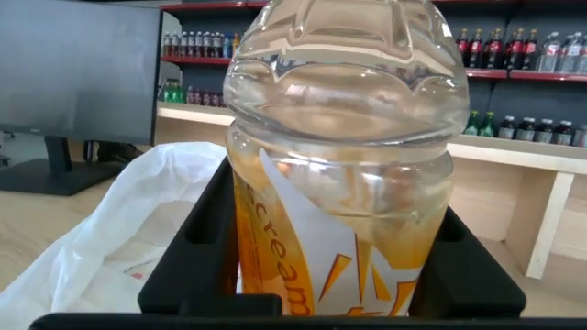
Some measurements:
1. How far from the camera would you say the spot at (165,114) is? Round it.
0.63m
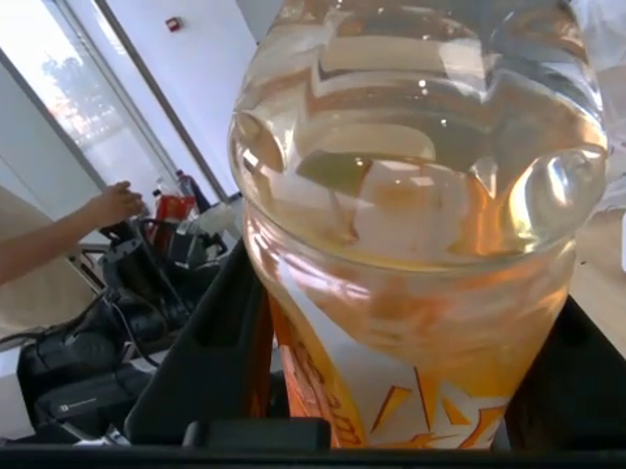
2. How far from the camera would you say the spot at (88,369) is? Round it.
0.57m
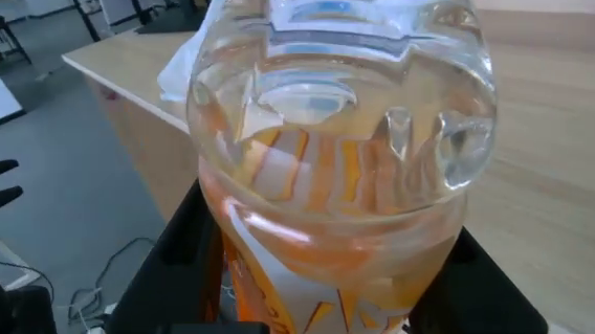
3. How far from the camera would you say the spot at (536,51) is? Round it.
0.45m
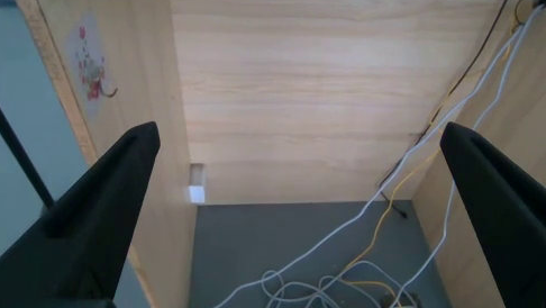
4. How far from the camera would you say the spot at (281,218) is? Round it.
1.20m
